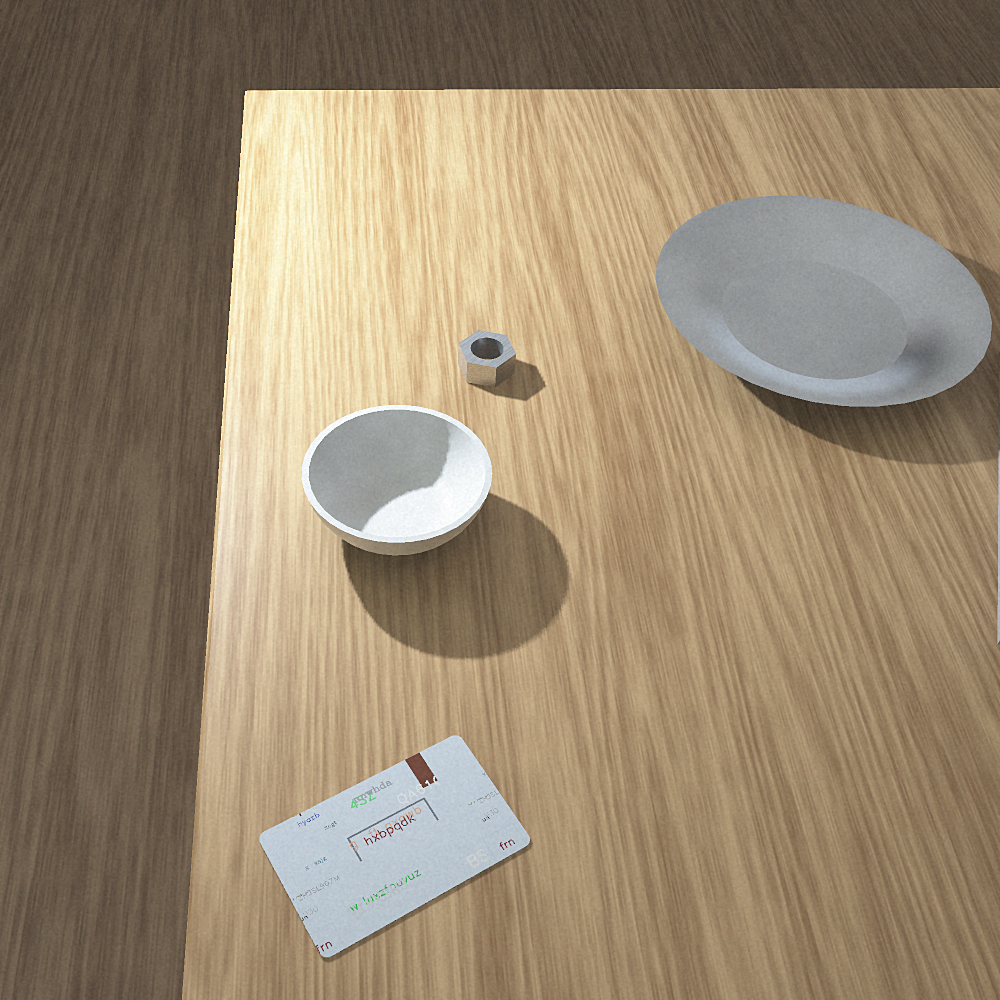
The card at [392, 844] nearer to the lens than the plate at [823, 301]? True or false?
Answer:
true
Looking at this photo, would you say the bowl at [396, 478] is nearer to the camera than the point at [823, 892]? True or false?
Answer:
false
the depth at the nut at [486, 367] in cm?
Answer:
61.7 centimeters
What's the 3D distance the bowl at [396, 478] to the nut at [486, 367] in cm?
Answer:
8.1 centimeters
Which of the point at [379, 773] and the point at [682, 296] is the camera farther from?
Answer:
the point at [682, 296]
I want to know how far the point at [405, 494] is from the camera. [cm]
Answer:
56.8 centimeters
